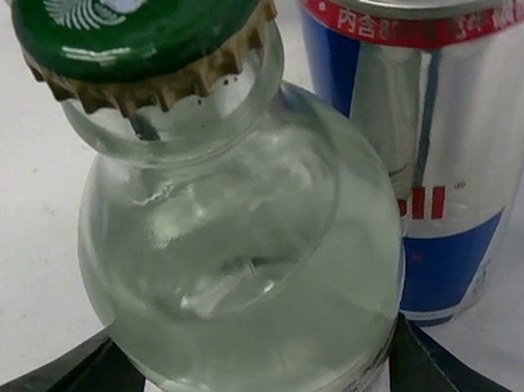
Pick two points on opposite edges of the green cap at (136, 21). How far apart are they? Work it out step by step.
Real size ≈ 2.9 cm
Edge pixels: (13, 21), (267, 21)
Apparent size = 267 − 13 = 254 px
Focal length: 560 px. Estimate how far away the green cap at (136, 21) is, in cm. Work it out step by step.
Distance = focal length × real size ÷ apparent size = 560 × 2.9 ÷ 254 = 6.4 cm
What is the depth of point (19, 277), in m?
0.269
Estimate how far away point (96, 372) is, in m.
0.108
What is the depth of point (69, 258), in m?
0.264
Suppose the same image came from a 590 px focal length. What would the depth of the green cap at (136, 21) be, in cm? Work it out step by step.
Distance = focal length × real size ÷ apparent size = 590 × 2.9 ÷ 254 = 6.7 cm
